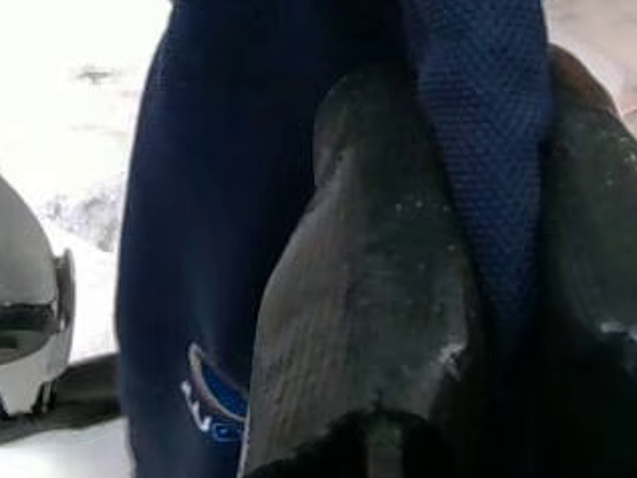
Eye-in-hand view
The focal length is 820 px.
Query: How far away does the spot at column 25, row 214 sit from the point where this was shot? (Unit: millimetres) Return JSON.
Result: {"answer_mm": 529}
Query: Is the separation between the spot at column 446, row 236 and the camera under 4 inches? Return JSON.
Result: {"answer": true}
